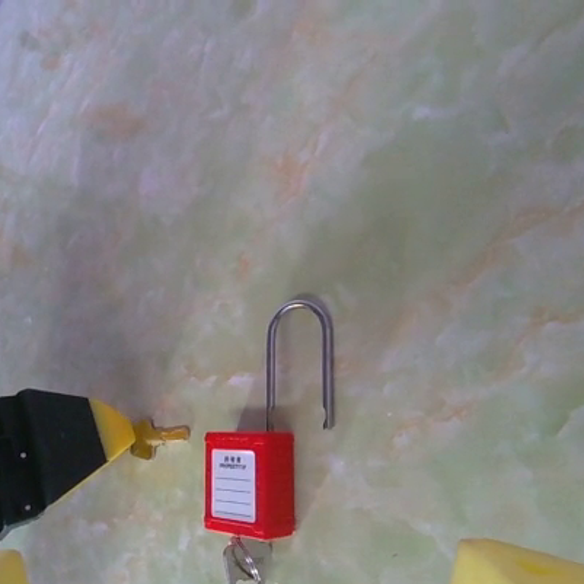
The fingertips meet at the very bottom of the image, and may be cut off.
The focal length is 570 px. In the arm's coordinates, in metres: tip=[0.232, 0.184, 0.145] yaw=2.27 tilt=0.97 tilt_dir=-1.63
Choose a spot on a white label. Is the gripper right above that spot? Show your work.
White label: pixel (232, 466)
Where the gripper would land: (537, 503)
Offset right in the picture ≈ -0.117 m
Offset up in the picture ≈ 0.013 m
Picture right, in the arm's axes = (cos(yaw), sin(yaw)) = (cos(2.27), sin(2.27)) = (-0.644, 0.765)
Picture up, in the arm's axes = (-sin(yaw), cos(yaw)) = (-0.765, -0.644)
Move = offset right * picture right + offset up * picture up = -0.117 * (-0.644, 0.765) + 0.013 * (-0.765, -0.644) = (0.065, -0.098) m
Goal = tip + move = (0.232, 0.184) + (0.065, -0.098) = (0.297, 0.086) m
Distance to move = sqrt(0.065^2 + (-0.098)^2) = 0.118 m
Lined up (within 0.02 m)? 0.118 >= 0.02, so no
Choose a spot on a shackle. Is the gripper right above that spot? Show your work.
Shackle: pixel (300, 302)
Where the gripper would land: (537, 503)
Offset right in the picture ≈ -0.089 m
Offset up in the picture ≈ 0.085 m
Picture right, in the arm's axes = (cos(yaw), sin(yaw)) = (cos(2.27), sin(2.27)) = (-0.644, 0.765)
Picture up, in the arm's axes = (-sin(yaw), cos(yaw)) = (-0.765, -0.644)
Move = offset right * picture right + offset up * picture up = -0.089 * (-0.644, 0.765) + 0.085 * (-0.765, -0.644) = (-0.008, -0.123) m
Goal = tip + move = (0.232, 0.184) + (-0.008, -0.123) = (0.224, 0.061) m
Distance to move = sqrt((-0.008)^2 + (-0.123)^2) = 0.123 m
Lined up (within 0.02 m)? 0.123 >= 0.02, so no
